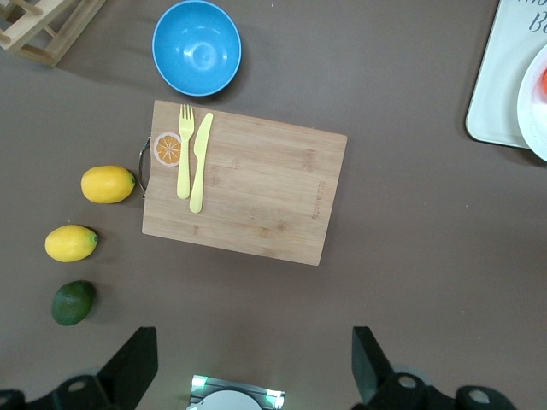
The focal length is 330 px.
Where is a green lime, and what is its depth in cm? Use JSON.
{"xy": [73, 301], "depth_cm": 59.4}
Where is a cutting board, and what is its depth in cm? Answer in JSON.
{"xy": [272, 171], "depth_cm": 57.2}
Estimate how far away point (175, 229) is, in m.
0.599
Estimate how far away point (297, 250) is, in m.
0.601
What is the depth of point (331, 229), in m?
0.603
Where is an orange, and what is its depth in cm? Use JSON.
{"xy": [166, 149], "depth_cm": 56.4}
